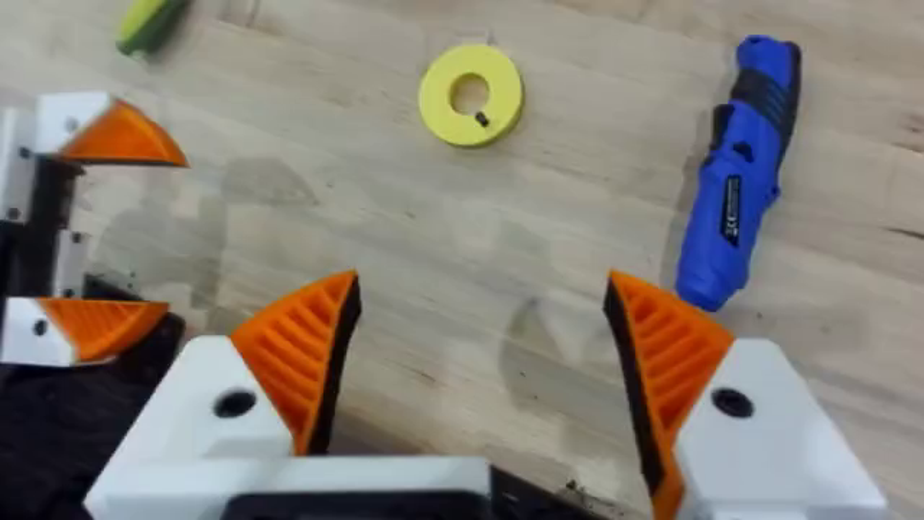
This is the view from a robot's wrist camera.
Tell me if the yellow plastic spool located at (464, 129) would slide into a 0.2 metres opening without touching the sides.
a. No b. Yes
b
